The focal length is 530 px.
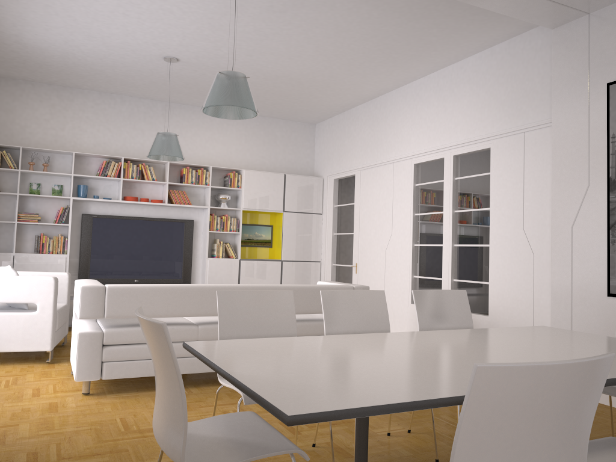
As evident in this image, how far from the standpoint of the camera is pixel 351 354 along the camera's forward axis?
2.32 m

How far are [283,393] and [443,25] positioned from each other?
475 centimetres

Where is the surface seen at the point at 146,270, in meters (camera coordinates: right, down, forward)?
(-2.48, 0.78, 8.18)

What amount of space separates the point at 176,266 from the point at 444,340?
20.5ft

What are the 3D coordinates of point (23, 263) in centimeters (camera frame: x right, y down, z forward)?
(-387, 59, 727)

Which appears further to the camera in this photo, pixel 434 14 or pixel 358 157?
pixel 358 157

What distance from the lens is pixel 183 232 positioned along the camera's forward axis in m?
8.47

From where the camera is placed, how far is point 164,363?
174cm

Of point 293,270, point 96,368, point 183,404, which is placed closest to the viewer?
point 183,404

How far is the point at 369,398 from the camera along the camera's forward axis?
5.32 feet

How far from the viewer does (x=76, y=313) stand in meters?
4.25

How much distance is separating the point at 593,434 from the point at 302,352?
248 centimetres

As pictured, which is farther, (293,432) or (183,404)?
(293,432)

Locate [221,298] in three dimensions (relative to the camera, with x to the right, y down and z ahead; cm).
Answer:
(-49, 44, 301)

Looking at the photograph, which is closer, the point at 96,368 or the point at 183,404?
the point at 183,404

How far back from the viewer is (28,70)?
285 inches

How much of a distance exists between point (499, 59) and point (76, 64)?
522cm

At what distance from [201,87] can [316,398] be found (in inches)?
269

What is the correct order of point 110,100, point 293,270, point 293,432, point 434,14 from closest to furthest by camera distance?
point 293,432, point 434,14, point 110,100, point 293,270

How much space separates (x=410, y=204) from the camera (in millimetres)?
7090

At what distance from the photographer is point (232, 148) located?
906cm

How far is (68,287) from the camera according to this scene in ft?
19.9

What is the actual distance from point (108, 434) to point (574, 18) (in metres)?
5.00
